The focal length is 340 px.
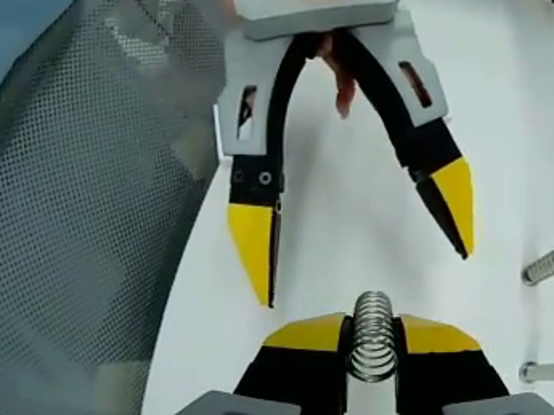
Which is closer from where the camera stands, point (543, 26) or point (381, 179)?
point (381, 179)

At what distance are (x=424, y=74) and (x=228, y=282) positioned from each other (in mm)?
189

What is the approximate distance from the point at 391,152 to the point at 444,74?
11.6 centimetres

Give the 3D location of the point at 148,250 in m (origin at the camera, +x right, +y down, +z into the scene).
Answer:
(-0.114, 0.038, 0.283)

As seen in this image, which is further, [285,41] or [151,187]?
[151,187]

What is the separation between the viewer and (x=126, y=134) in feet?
0.848

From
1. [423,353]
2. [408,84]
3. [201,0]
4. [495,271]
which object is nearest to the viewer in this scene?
[423,353]

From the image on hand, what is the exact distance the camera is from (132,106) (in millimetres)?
260

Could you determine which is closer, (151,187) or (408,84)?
(408,84)

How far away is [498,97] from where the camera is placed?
10.57 inches

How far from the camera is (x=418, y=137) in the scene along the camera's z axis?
143 millimetres

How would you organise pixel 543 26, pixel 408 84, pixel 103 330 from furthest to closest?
pixel 543 26 → pixel 103 330 → pixel 408 84

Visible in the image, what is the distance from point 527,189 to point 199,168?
29.8 cm

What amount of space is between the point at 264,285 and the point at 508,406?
0.116 m

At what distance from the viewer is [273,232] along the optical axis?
15.1cm

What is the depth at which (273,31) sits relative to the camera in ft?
0.464

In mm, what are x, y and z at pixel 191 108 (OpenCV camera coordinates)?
(-84, -89, 307)

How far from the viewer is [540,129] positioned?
0.245m

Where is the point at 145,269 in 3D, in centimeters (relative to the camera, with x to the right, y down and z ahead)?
(-11.7, 5.5, 28.0)

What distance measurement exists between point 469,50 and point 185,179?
0.330 m

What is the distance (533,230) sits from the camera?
0.210 metres

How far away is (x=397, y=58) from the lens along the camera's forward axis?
0.145 m

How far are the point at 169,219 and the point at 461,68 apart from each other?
0.326 metres
